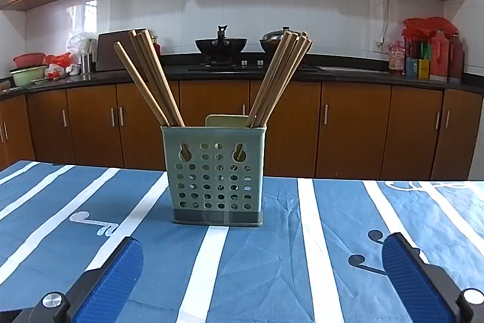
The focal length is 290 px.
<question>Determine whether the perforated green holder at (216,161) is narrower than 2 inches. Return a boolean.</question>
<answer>False</answer>
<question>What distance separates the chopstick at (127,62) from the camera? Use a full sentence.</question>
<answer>The z-distance from the camera to the chopstick at (127,62) is 11.6 inches.</answer>
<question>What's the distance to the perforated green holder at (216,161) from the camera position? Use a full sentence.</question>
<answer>The distance between the lens and the perforated green holder at (216,161) is 14.4 inches.</answer>
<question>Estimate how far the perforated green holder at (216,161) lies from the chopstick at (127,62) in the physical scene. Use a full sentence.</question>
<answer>Measured in 3D, the distance from the chopstick at (127,62) to the perforated green holder at (216,161) is 6.5 inches.</answer>
